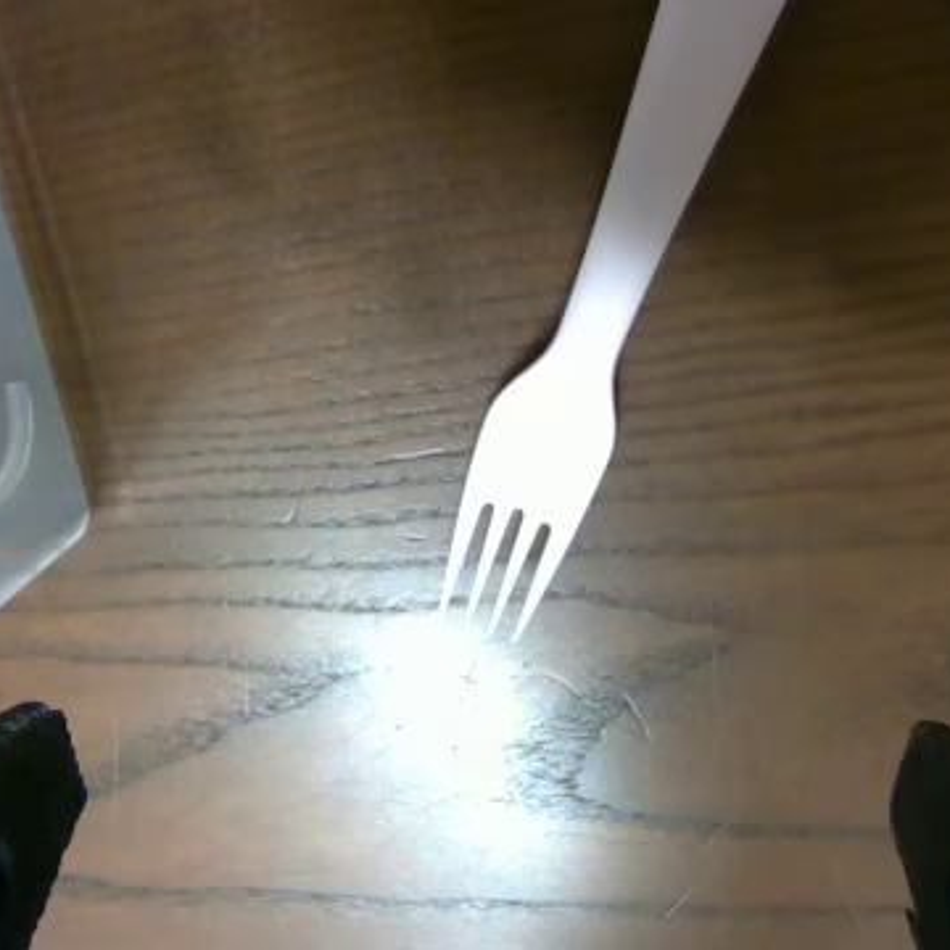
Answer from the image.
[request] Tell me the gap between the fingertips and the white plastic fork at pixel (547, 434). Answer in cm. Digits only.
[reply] 8.6
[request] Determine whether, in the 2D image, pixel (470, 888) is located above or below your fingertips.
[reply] below
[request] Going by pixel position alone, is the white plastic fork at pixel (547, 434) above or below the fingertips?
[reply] above
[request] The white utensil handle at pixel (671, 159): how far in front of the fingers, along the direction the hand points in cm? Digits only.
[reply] 8.7
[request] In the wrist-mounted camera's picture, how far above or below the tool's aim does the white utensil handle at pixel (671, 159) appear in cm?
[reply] up: 5.9
